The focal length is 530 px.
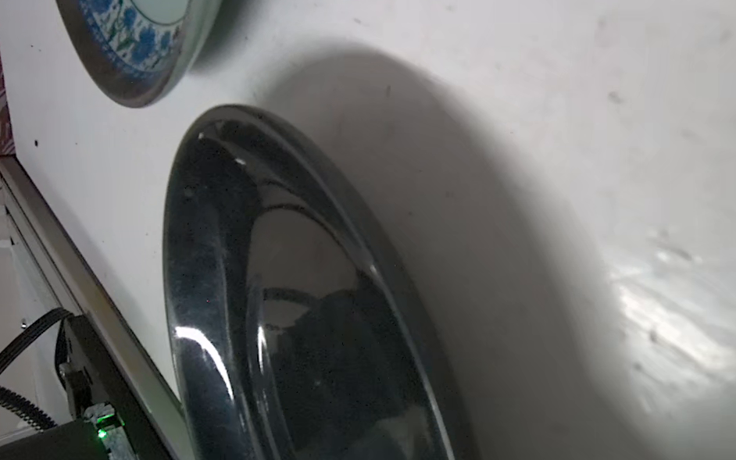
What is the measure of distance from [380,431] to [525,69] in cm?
8.4

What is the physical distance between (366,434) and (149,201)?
0.152 metres

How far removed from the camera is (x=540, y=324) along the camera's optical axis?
0.085m

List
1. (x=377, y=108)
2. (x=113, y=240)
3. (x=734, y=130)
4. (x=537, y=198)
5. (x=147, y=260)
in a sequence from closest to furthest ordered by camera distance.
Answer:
(x=734, y=130) → (x=537, y=198) → (x=377, y=108) → (x=147, y=260) → (x=113, y=240)

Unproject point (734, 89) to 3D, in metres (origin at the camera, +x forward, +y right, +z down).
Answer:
(0.054, 0.043, -0.016)

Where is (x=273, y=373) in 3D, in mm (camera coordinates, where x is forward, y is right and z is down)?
(167, -26, 41)

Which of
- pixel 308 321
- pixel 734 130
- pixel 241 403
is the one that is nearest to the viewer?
pixel 734 130

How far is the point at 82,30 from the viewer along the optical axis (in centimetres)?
20.8

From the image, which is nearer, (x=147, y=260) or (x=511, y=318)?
(x=511, y=318)

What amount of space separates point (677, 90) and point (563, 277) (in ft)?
0.103

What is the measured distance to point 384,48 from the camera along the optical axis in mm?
104

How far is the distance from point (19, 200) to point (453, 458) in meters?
0.497

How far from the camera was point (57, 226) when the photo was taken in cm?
44.2

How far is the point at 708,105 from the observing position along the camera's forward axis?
57mm

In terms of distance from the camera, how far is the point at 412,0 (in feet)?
0.312

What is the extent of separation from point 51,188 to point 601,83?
1.280 feet

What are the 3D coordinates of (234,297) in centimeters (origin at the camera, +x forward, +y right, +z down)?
(17.2, -3.8, 1.9)

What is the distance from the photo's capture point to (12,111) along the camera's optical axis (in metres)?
0.444

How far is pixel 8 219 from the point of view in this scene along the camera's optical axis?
0.552 meters

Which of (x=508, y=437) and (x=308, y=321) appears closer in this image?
(x=508, y=437)

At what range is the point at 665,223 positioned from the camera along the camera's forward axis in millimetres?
64

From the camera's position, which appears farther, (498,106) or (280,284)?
(280,284)
